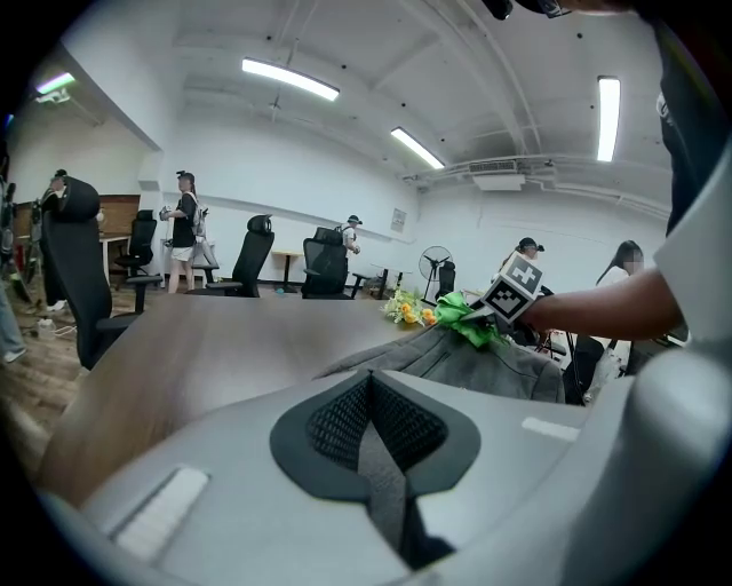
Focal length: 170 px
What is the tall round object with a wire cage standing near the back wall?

A pedestal fan

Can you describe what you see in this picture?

A fisheye view of a white-walled room with a wooden table in front, a dark grey fabric item and yellow flowers on it, an arm reaching in from the right, and several people and black office chairs in the background.

How much farther from the viewer is point x=386, y=290 than point x=247, y=214? Measure in m.

1.81 m

Which of the two, point x=516, y=279 or the point at x=479, y=361, is further from the camera?

the point at x=479, y=361

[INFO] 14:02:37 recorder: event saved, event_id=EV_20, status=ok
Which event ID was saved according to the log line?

EV_20

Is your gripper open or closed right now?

I can't tell from this view

Please tell me whether point x=507, y=184 or point x=395, y=264 is farther from the camera.

point x=395, y=264

How far into the scene is point x=527, y=279, counting from the camera? Measure in m.

0.20 m

